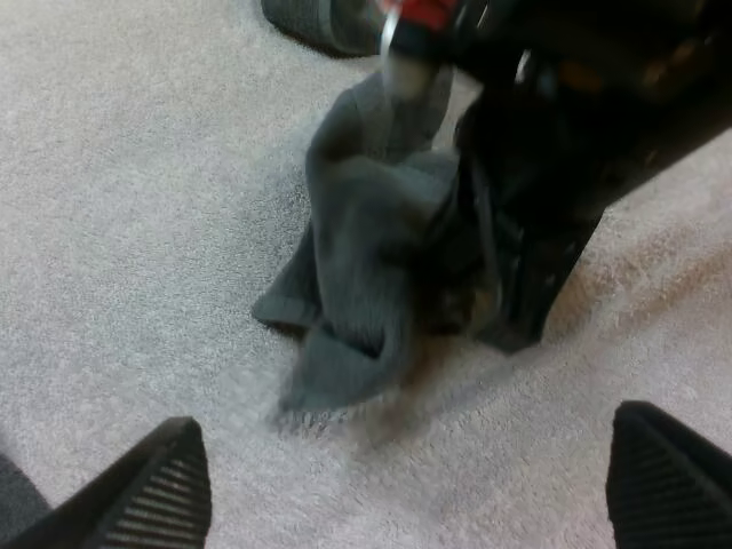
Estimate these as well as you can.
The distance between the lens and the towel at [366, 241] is 34.7 cm.
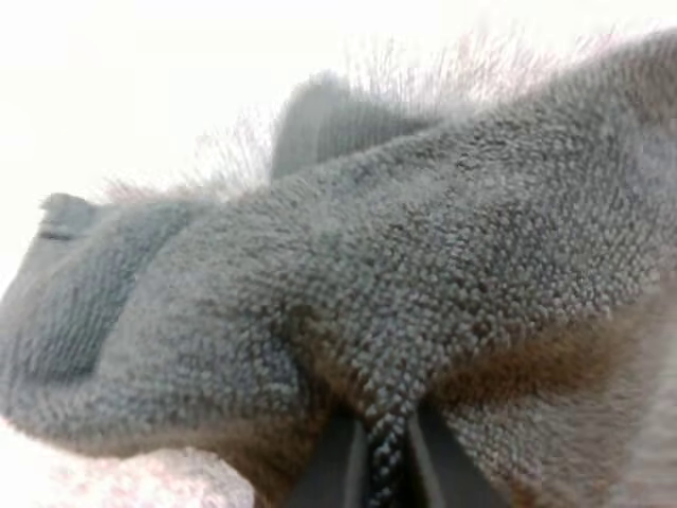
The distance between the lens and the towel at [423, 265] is 11.9 cm.
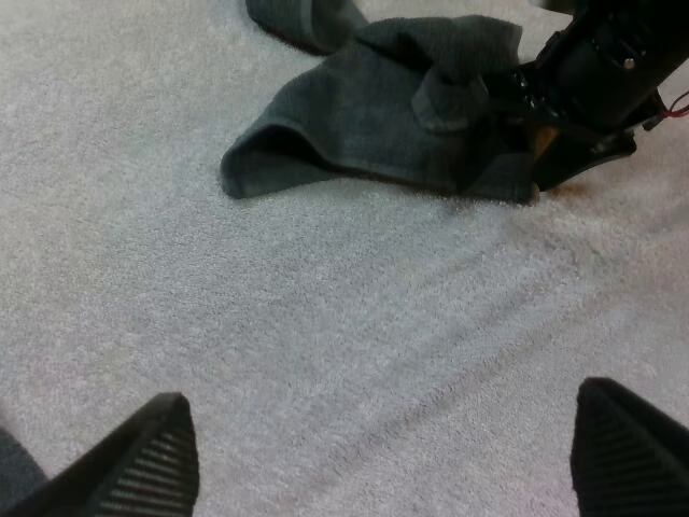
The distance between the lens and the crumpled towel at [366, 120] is 47.5 cm.
